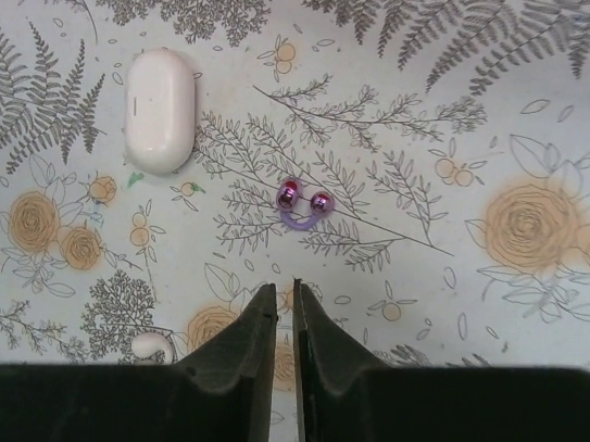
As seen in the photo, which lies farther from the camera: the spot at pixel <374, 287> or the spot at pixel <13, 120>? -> The spot at pixel <13, 120>.
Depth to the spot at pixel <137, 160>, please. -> About 232 mm.
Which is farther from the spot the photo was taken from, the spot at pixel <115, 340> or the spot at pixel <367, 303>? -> The spot at pixel <115, 340>.
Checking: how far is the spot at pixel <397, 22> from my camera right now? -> About 223 mm.
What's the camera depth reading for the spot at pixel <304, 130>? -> About 232 mm.
